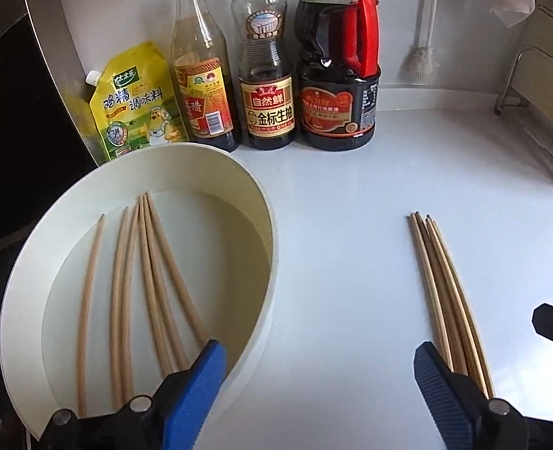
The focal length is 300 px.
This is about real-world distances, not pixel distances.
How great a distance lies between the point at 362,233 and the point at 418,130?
224 mm

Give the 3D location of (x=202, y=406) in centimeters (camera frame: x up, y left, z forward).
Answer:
(-5.8, 2.6, 8.4)

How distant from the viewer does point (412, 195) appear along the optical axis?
1.027 feet

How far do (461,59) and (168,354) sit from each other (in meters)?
0.556

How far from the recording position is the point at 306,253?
0.920ft

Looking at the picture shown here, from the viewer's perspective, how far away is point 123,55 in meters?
0.321

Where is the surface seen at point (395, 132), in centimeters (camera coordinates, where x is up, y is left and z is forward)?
(13.8, -16.6, 39.5)

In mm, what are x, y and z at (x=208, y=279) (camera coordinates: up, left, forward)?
(-45, 59, 248)

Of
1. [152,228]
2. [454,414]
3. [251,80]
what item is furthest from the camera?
[251,80]

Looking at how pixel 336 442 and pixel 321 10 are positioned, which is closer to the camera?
pixel 336 442

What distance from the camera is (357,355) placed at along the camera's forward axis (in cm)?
21.2

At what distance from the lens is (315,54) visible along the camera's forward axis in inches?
11.52

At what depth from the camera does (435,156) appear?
0.355m

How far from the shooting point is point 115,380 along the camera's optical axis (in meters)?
0.194

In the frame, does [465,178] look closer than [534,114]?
Yes

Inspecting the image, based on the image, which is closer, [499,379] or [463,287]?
[499,379]

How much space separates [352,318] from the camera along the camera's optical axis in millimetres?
233

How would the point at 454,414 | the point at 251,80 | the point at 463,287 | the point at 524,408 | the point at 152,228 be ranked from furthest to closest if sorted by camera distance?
the point at 251,80 → the point at 152,228 → the point at 463,287 → the point at 524,408 → the point at 454,414

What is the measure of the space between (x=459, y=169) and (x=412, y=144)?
0.073m

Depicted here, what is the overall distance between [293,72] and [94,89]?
274 millimetres

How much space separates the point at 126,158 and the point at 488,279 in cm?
39.4

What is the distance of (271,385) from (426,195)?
10.25 inches

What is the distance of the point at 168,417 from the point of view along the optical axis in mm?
66
